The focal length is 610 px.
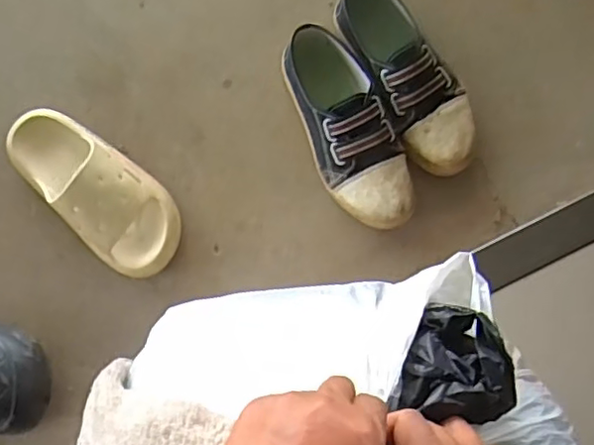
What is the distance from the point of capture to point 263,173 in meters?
0.72

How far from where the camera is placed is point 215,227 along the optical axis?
713mm

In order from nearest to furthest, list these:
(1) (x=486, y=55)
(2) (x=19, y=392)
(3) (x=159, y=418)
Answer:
(3) (x=159, y=418) < (2) (x=19, y=392) < (1) (x=486, y=55)

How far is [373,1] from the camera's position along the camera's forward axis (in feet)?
2.26

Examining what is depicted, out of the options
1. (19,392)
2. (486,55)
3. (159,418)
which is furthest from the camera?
(486,55)

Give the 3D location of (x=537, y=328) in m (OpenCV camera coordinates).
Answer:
(0.257, 0.113, 0.651)

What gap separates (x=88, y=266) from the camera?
709 mm

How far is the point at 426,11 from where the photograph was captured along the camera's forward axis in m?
0.74

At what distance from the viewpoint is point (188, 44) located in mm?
745

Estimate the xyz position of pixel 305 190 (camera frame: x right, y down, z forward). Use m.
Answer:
(0.010, -0.037, 0.718)

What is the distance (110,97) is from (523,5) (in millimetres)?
502

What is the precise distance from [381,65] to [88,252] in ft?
1.29

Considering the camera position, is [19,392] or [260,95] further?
[260,95]

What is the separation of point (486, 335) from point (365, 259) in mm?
293

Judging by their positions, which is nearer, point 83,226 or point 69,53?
point 83,226

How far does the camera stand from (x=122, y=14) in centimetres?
74.7

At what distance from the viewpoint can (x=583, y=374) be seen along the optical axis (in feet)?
2.09

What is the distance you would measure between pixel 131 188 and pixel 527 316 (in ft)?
1.48

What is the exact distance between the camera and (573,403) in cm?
63.4

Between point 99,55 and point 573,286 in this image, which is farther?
point 99,55

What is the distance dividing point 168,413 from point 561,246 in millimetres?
469

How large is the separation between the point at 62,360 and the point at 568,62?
67.5 centimetres

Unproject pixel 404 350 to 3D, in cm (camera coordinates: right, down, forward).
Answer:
(7.1, 8.5, 40.7)
